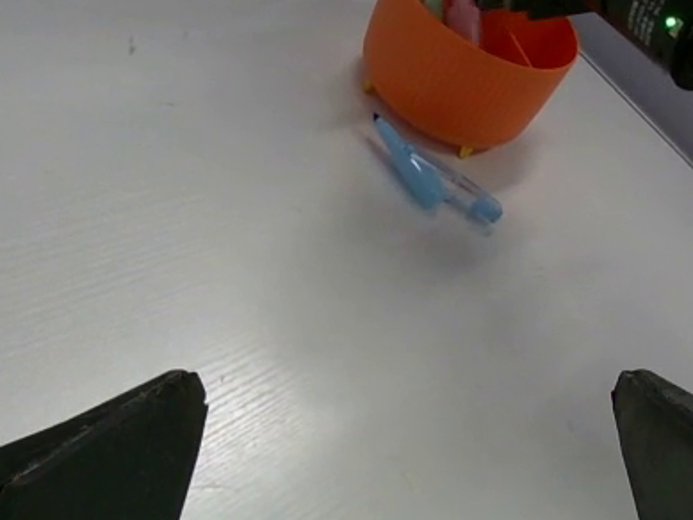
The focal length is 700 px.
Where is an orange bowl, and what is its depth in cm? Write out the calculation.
Position in the image: (471, 95)
Opposite edges: (370, 20), (546, 99)
Apparent size = √((546 − 370)² + (99 − 20)²) = 193 px
Real size ≈ 13.6 cm
Distance = focal length × real size ÷ apparent size = 700 × 13.6 ÷ 193 = 49.3 cm
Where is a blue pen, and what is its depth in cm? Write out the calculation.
Position in the image: (435, 184)
Opposite edges: (415, 198), (439, 163)
Apparent size = √((439 − 415)² + (198 − 163)²) = 42 px
Real size ≈ 3.0 cm
Distance = focal length × real size ÷ apparent size = 700 × 3.0 ÷ 42 = 50.0 cm
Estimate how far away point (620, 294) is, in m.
0.522
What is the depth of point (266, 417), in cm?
34.1
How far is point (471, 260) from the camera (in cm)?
47.2
